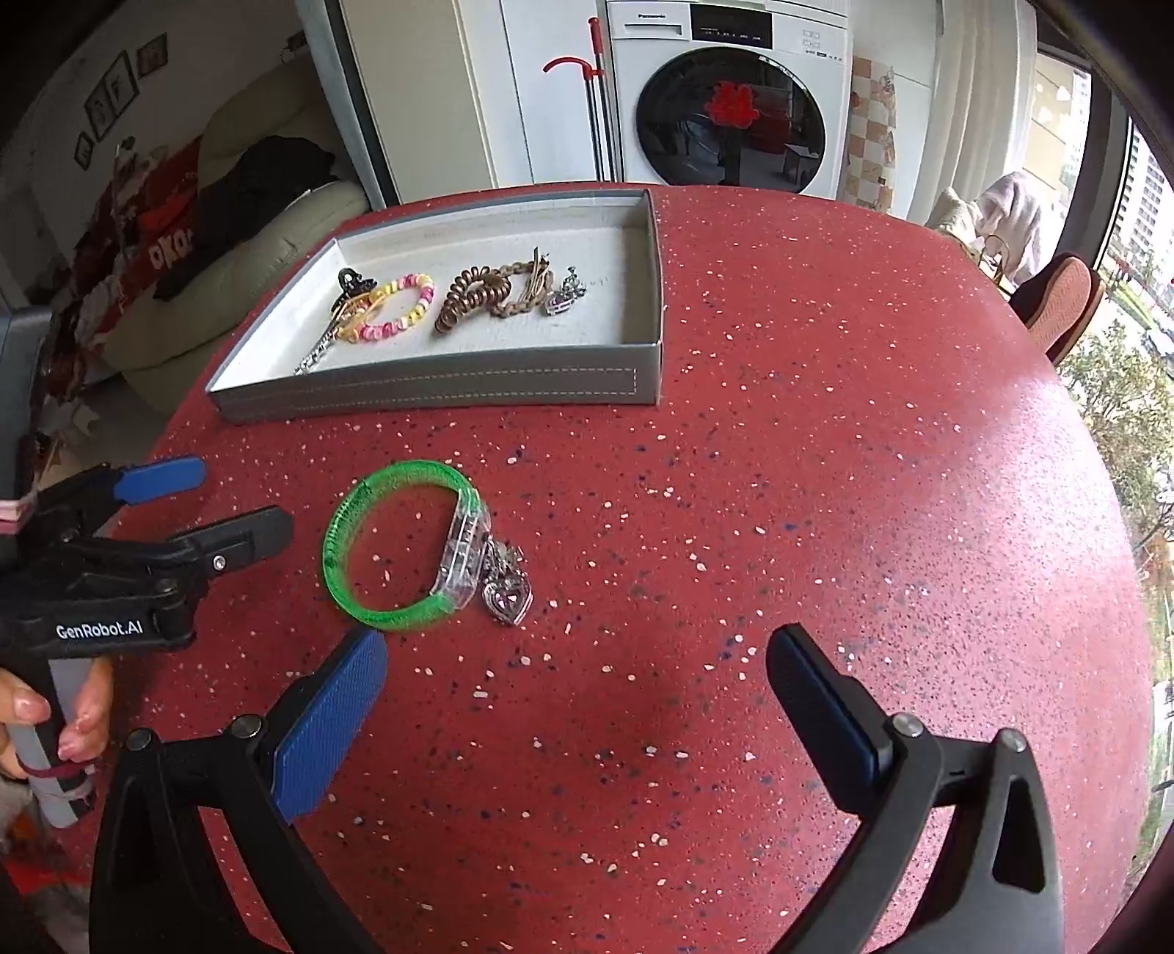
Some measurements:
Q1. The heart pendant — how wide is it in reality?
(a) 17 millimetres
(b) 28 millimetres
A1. a

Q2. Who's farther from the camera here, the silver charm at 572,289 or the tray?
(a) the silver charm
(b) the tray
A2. a

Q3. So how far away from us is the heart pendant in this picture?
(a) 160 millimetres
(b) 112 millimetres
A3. a

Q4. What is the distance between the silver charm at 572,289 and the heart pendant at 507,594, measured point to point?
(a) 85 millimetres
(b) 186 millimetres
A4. b

